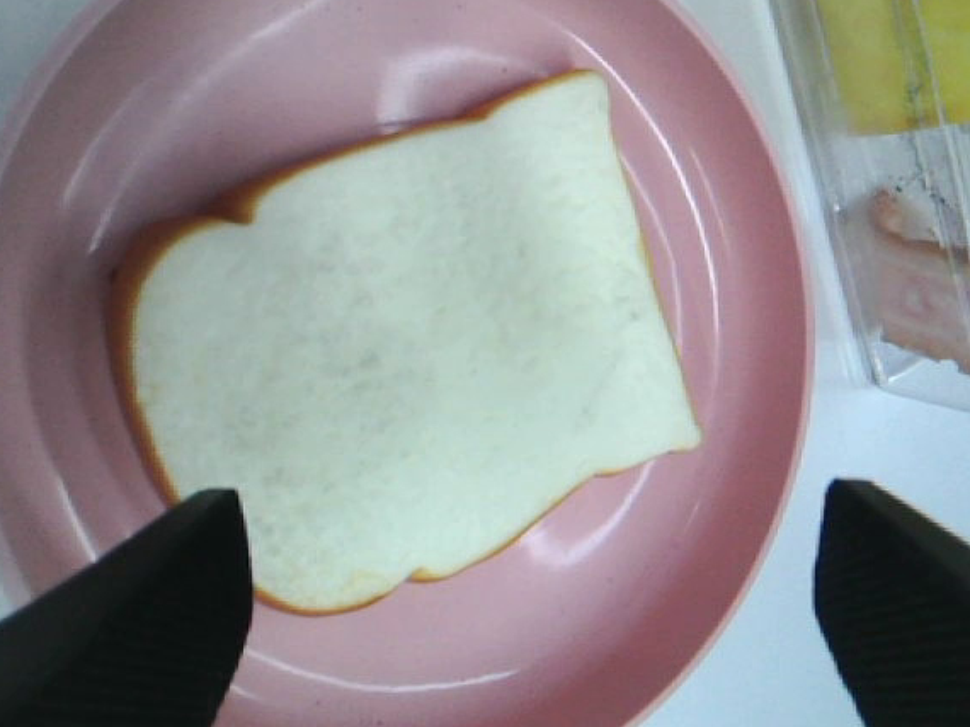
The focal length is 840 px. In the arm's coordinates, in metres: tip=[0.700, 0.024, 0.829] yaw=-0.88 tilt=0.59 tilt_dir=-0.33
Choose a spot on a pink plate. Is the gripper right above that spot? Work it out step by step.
Pink plate: at (222, 65)
Spot straight below the gripper: (357, 445)
Offset right in the image ≈ -0.023 m
Offset up in the image ≈ 0.082 m
Image right, in the arm's axes = (cos(yaw), sin(yaw)) = (cos(-0.88), sin(-0.88)) = (0.637, -0.771)
Image up, in the arm's axes = (-sin(yaw), cos(yaw)) = (0.771, 0.637)
Move = offset right · image right + offset up · image up = -0.023 · (0.637, -0.771) + 0.082 · (0.771, 0.637) = (0.049, 0.070) m
Goal = tip + move = (0.700, 0.024) + (0.049, 0.070) = (0.749, 0.094) m
Distance to move = √(0.049² + 0.070²) = 0.085 m
Lined up (within 0.02 m)? 0.085 ≥ 0.02, so no
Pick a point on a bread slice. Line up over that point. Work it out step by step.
Bread slice: at (426, 343)
Spot straight below the gripper: (357, 445)
Offset right in the image ≈ 0.016 m
Offset up in the image ≈ 0.022 m
Image right, in the arm's axes = (cos(yaw), sin(yaw)) = (cos(-0.88), sin(-0.88)) = (0.637, -0.771)
Image up, in the arm's axes = (-sin(yaw), cos(yaw)) = (0.771, 0.637)
Move = offset right · image right + offset up · image up = 0.016 · (0.637, -0.771) + 0.022 · (0.771, 0.637) = (0.027, 0.002) m
Goal = tip + move = (0.700, 0.024) + (0.027, 0.002) = (0.727, 0.026) m
Distance to move = √(0.027² + 0.002²) = 0.027 m
Lined up before moving (within 0.02 m)? 0.027 ≥ 0.02, so no
